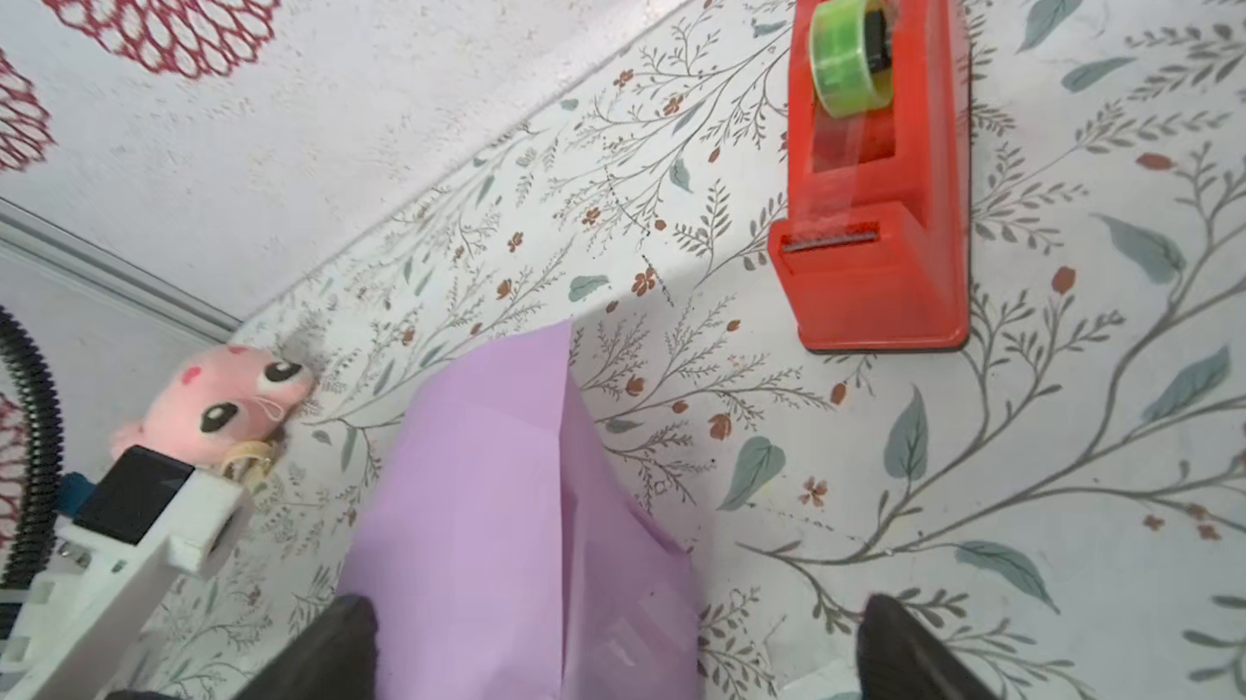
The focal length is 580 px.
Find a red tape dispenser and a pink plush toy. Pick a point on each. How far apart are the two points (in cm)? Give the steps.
Red tape dispenser: at (871, 152), depth ~ 21.9 cm
Pink plush toy: at (213, 412), depth ~ 46.1 cm
Difference across the image ~ 43.8 cm
Depth difference = 46.1 - 21.9 = 24.2 cm
Straight-line distance = sqrt(difference across the image**2 + depth difference**2) = sqrt(43.8**2 + 24.2**2) = 50.0 cm
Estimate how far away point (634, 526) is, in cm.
20.9
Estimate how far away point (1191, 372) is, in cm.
17.3
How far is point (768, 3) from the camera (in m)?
0.389
